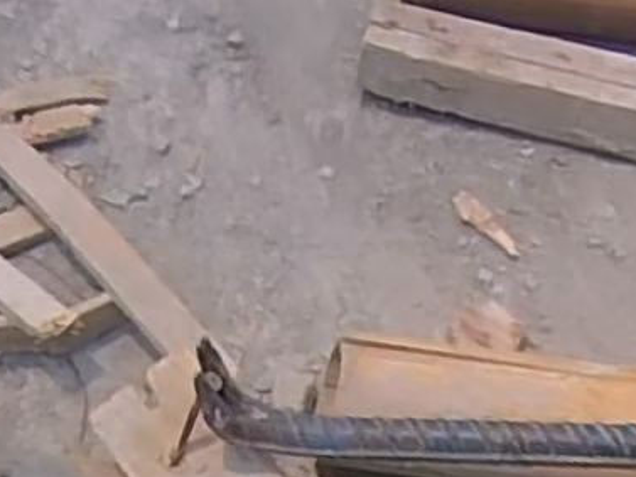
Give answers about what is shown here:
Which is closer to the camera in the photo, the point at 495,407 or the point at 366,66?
the point at 495,407

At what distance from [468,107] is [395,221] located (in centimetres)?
9.4

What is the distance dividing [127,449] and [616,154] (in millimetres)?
368

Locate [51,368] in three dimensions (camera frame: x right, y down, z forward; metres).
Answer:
(-0.141, 0.069, 0.554)

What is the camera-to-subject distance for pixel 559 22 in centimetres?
70.6

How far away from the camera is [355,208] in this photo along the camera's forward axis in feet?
2.09

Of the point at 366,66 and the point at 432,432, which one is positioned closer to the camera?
the point at 432,432

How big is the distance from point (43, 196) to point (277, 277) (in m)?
0.14

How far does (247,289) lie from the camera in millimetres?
596

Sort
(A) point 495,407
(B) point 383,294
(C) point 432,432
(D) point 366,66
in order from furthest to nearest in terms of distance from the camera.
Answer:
(D) point 366,66 → (B) point 383,294 → (A) point 495,407 → (C) point 432,432

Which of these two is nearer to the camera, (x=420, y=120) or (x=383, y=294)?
(x=383, y=294)

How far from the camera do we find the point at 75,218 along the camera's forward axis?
1.892 ft

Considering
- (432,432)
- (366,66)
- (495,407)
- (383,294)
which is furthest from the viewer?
(366,66)

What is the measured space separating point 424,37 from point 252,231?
0.16m

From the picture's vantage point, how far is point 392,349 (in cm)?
50.3

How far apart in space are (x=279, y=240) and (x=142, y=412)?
0.600 ft

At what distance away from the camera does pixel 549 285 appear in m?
0.61

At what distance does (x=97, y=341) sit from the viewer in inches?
22.18

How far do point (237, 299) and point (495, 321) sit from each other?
142mm

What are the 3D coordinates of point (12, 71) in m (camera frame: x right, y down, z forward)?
(-0.197, -0.108, 0.684)

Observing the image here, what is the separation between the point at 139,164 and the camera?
646mm

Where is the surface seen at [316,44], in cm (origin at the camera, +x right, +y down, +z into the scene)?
(-0.1, -13.0, 72.0)

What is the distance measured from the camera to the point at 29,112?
65.6cm
